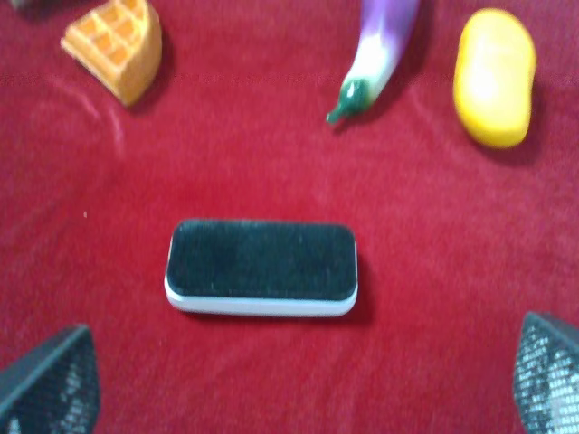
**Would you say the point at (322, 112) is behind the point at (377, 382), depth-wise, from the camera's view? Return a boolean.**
True

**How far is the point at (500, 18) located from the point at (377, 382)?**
0.306m

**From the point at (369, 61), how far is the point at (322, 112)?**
0.056m

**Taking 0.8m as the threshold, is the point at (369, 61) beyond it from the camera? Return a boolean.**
False

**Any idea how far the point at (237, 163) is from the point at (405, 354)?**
0.193m

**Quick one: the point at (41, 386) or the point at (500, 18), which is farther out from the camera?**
The point at (500, 18)

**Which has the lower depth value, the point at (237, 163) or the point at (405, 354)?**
The point at (405, 354)

